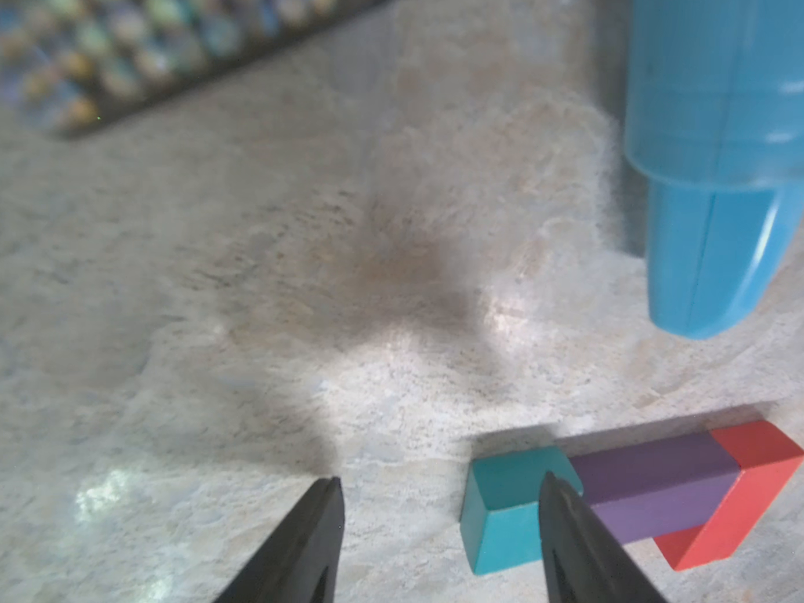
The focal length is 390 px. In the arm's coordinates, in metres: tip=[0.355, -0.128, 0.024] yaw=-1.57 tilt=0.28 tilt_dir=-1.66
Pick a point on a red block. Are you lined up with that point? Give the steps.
Red block: at (762, 449)
Where the gripper would land: (433, 449)
Gap right in the image ≈ 0.112 m
Gap up in the image ≈ -0.023 m
Image right, in the arm's axes = (cos(yaw), sin(yaw)) = (cos(-1.57), sin(-1.57)) = (0.001, -1.000)
Image up, in the arm's axes = (-sin(yaw), cos(yaw)) = (1.000, 0.001)
Move = gap right * image right + gap up * image up = 0.112 * (0.001, -1.000) + (-0.023) * (1.000, 0.001) = (-0.023, -0.112) m
Goal = tip + move = (0.355, -0.128) + (-0.023, -0.112) = (0.332, -0.240) m
Length of the move = sqrt((-0.023)^2 + (-0.112)^2) = 0.114 m
Lined up (within 0.02 m)? 0.114 >= 0.02, so no
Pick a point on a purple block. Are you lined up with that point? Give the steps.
Purple block: at (658, 485)
Where the gripper would land: (433, 449)
Gap right in the image ≈ 0.066 m
Gap up in the image ≈ -0.019 m
Image right, in the arm's axes = (cos(yaw), sin(yaw)) = (cos(-1.57), sin(-1.57)) = (0.001, -1.000)
Image up, in the arm's axes = (-sin(yaw), cos(yaw)) = (1.000, 0.001)
Move = gap right * image right + gap up * image up = 0.066 * (0.001, -1.000) + (-0.019) * (1.000, 0.001) = (-0.019, -0.066) m
Goal = tip + move = (0.355, -0.128) + (-0.019, -0.066) = (0.336, -0.194) m
Length of the move = sqrt((-0.019)^2 + (-0.066)^2) = 0.069 m
Lined up (within 0.02 m)? 0.069 >= 0.02, so no
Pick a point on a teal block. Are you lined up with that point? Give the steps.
Teal block: at (499, 526)
Where the gripper would land: (433, 449)
Gap right in the image ≈ 0.015 m
Gap up in the image ≈ -0.017 m
Image right, in the arm's axes = (cos(yaw), sin(yaw)) = (cos(-1.57), sin(-1.57)) = (0.001, -1.000)
Image up, in the arm's axes = (-sin(yaw), cos(yaw)) = (1.000, 0.001)
Move = gap right * image right + gap up * image up = 0.015 * (0.001, -1.000) + (-0.017) * (1.000, 0.001) = (-0.017, -0.015) m
Goal = tip + move = (0.355, -0.128) + (-0.017, -0.015) = (0.338, -0.143) m
Length of the move = sqrt((-0.017)^2 + (-0.015)^2) = 0.023 m
Lined up (within 0.02 m)? 0.023 >= 0.02, so no
